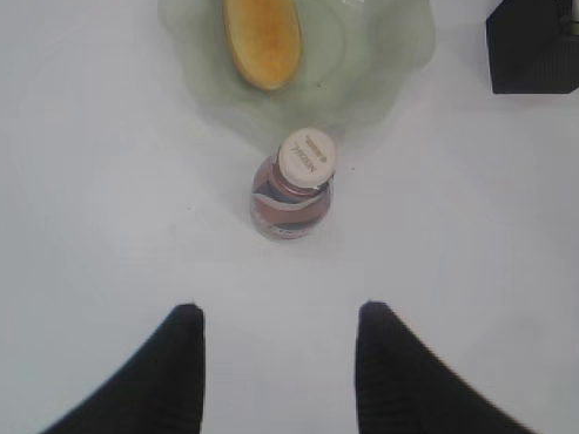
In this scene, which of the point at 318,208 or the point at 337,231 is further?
the point at 337,231

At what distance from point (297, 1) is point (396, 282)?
0.848 ft

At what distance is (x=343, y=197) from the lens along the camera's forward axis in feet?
1.59

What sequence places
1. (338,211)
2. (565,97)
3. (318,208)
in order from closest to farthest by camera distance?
(318,208)
(338,211)
(565,97)

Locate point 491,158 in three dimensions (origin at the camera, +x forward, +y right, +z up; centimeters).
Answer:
(50.2, 17.3, 5.0)

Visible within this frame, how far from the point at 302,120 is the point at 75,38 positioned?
20.7 centimetres

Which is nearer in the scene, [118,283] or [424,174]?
[118,283]

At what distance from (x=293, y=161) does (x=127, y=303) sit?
8.37 inches

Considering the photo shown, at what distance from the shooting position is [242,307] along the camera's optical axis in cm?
46.0

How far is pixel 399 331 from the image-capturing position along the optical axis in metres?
0.10

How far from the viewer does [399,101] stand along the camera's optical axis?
0.50 m

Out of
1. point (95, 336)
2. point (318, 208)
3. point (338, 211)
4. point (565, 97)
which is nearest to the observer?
point (318, 208)

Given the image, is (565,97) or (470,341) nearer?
(470,341)

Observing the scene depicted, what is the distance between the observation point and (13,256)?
451mm

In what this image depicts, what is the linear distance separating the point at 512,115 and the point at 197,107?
0.27m

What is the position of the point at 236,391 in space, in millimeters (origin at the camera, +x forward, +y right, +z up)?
(450, -41, -134)

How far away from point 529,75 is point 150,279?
348mm

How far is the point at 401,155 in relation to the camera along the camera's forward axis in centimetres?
49.5

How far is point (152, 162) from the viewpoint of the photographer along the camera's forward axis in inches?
18.62

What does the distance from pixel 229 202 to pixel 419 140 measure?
0.565 feet

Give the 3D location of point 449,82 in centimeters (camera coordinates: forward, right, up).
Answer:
(51.1, 14.0, 11.9)

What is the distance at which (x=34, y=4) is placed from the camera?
487 millimetres

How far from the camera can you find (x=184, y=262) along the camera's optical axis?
0.46 m
